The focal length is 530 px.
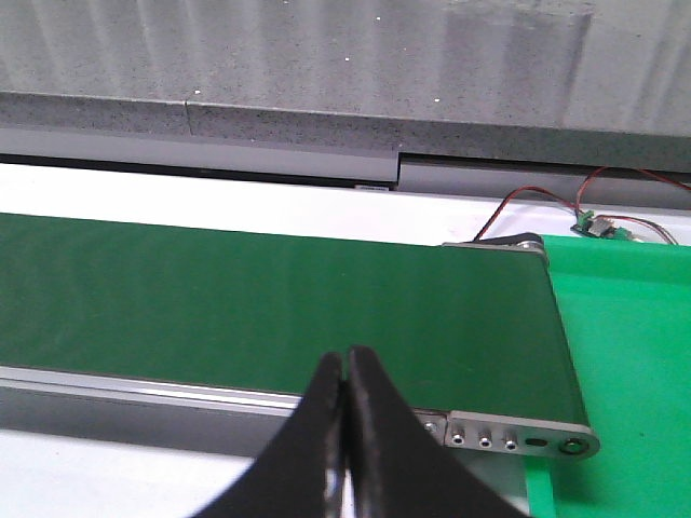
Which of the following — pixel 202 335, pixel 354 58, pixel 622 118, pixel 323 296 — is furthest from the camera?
pixel 354 58

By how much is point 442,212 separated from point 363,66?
0.217m

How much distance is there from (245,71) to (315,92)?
0.346ft

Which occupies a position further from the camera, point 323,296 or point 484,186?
point 484,186

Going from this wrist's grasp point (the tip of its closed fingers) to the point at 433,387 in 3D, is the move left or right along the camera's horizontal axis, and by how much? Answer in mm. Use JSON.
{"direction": "right", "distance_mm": 50}

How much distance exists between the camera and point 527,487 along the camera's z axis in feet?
1.004

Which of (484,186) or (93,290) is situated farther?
(484,186)

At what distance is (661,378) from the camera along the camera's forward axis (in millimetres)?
398

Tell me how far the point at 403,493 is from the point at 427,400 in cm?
25.2

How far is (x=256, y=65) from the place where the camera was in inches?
25.68

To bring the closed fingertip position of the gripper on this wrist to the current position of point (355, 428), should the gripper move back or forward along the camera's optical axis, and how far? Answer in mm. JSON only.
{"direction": "back", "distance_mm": 28}

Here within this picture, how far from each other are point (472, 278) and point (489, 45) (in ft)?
1.497

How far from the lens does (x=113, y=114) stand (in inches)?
22.69

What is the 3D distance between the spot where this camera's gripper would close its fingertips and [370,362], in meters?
0.014

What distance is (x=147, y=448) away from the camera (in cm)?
35.8

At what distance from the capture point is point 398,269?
1.298ft

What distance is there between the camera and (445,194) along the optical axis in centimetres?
60.3

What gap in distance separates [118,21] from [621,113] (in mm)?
698

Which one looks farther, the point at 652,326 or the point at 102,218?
the point at 102,218

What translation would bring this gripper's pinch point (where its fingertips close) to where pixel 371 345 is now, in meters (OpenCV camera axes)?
(0.016, 0.031, 0.222)

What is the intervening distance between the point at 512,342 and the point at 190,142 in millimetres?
417

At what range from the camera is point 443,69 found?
647mm

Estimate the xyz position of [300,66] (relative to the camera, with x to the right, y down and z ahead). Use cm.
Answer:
(-5.1, -22.0, 65.1)

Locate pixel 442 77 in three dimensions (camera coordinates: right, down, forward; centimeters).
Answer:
(11.7, -19.9, 62.7)

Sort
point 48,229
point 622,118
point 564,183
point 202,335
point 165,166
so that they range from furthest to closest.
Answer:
point 165,166, point 564,183, point 622,118, point 48,229, point 202,335

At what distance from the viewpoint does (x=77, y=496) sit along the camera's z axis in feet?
1.087

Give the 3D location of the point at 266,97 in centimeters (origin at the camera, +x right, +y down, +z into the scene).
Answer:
(-8.2, -16.0, 57.4)
